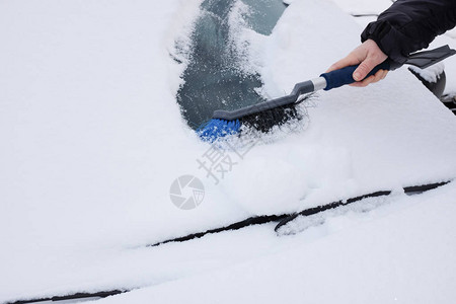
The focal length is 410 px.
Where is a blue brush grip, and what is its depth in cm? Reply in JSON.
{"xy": [348, 75], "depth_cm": 73.3}
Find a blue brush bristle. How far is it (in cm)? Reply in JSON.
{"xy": [218, 129], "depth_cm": 67.1}
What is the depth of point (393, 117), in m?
0.77
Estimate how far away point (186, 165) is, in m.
0.62
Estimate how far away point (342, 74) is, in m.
0.73
